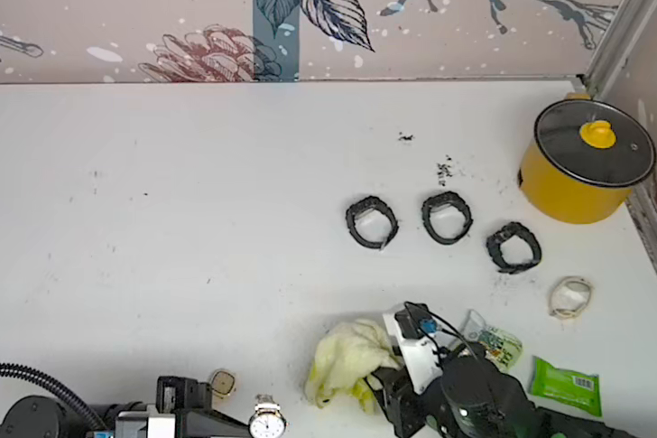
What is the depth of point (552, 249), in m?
1.007
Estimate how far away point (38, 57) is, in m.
1.230
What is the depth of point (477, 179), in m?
1.098
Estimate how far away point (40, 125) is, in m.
1.206
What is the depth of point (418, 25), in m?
1.193
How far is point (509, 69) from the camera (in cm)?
125.5
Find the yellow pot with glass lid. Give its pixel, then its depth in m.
(581, 158), 0.985 m
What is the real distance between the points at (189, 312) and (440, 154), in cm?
50.7
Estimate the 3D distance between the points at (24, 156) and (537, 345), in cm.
87.7
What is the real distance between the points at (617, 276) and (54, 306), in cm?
84.8
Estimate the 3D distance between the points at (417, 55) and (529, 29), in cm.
20.2
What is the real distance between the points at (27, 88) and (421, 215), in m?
0.763
